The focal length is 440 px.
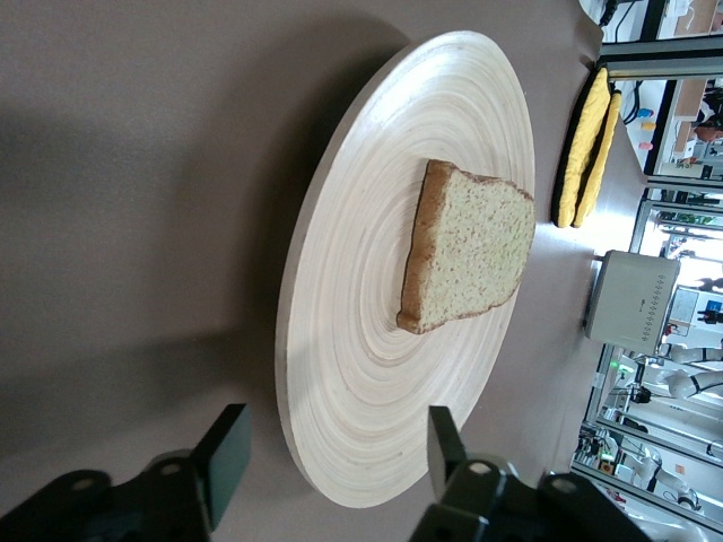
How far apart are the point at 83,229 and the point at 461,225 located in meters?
0.228

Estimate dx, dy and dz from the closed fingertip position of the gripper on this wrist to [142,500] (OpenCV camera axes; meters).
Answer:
(-0.042, -0.009, -0.061)

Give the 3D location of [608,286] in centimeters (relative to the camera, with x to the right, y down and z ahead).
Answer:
(63.9, 2.7, 114.3)

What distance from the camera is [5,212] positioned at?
5.04 inches

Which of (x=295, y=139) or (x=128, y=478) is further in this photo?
(x=295, y=139)

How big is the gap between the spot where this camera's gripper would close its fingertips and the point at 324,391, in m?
0.074

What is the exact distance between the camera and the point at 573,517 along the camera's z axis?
0.307ft

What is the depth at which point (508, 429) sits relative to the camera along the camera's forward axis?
0.721m

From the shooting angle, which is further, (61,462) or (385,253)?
(385,253)

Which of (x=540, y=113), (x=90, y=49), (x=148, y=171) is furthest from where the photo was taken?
(x=540, y=113)

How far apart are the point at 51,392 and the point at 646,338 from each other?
4.069 feet

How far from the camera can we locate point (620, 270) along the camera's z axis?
112.2 cm

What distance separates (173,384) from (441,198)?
0.188 meters

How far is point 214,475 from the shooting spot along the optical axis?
0.123 m

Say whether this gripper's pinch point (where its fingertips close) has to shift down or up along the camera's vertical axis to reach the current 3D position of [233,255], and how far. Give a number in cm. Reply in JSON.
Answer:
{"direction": "up", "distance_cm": 7.1}

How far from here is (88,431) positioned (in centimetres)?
16.2

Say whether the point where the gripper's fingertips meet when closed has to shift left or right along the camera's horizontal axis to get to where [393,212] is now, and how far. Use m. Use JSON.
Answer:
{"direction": "right", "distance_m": 0.028}

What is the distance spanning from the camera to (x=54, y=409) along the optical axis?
0.151 m

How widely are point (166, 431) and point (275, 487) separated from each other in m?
0.098

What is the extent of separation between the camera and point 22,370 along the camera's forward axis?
0.140 meters

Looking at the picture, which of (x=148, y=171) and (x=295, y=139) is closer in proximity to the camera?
(x=148, y=171)

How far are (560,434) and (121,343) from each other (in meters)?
1.390

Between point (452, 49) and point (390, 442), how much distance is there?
25.2 centimetres

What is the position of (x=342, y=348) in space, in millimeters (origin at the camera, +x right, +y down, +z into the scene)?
(-13, 42, 253)

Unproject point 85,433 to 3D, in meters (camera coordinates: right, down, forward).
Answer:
(-0.104, 0.058, 0.161)

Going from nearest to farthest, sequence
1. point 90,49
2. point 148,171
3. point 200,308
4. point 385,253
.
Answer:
point 90,49, point 148,171, point 200,308, point 385,253

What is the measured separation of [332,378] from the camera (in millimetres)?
245
